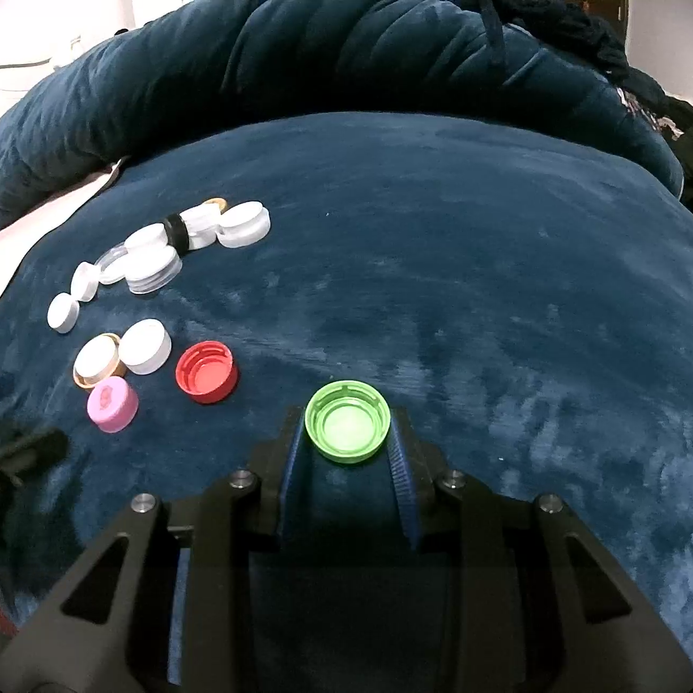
Prompt: Moving the gold-rimmed lid only sideways to close the gap with the red cap at column 207, row 371, does it go right or left?
A: right
B: left
Response: A

Prompt: If I tell you to grab whichever is farther right in the image, which do you take, the green cap at column 348, row 421 or the red cap at column 207, row 371?
A: the green cap
B: the red cap
Response: A

Prompt: If the image were flipped top to bottom before planning, on which side, left or right, would the pink cap at column 112, row 403 appear?
A: right
B: left
Response: B

Prompt: If this photo were flipped vertically, top to bottom, would the gold-rimmed lid be on the left or right side of the green cap at column 348, row 421?
A: left
B: right
Response: A

